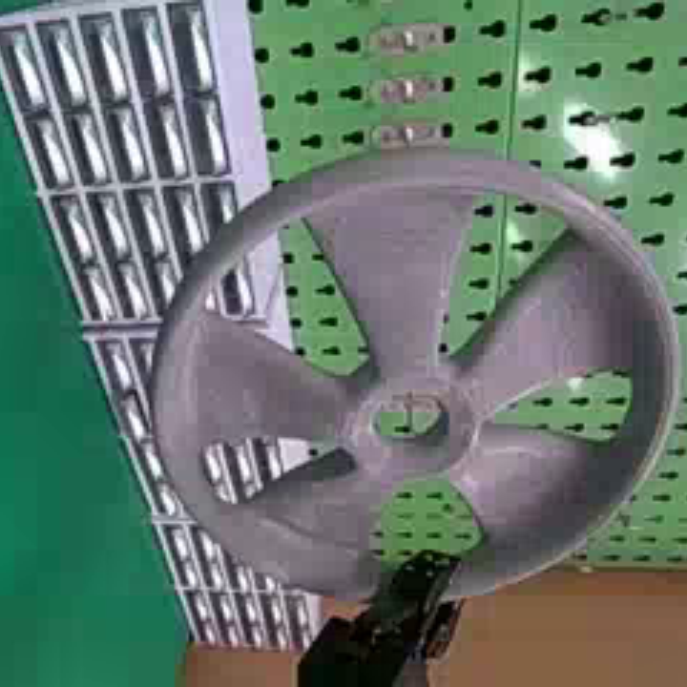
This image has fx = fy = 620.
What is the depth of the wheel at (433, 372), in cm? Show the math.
Actual span ≈ 27.5 cm
Opposite edges: (152, 381), (679, 366)
Apparent span = sqrt((679 - 152)^2 + (381 - 366)^2) = 527 px
Depth = focal length * actual span / apparent span = 620 * 27.5 / 527 = 32.4 cm
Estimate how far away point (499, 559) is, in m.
0.401
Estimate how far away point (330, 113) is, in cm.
70.3
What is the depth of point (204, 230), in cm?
63.9
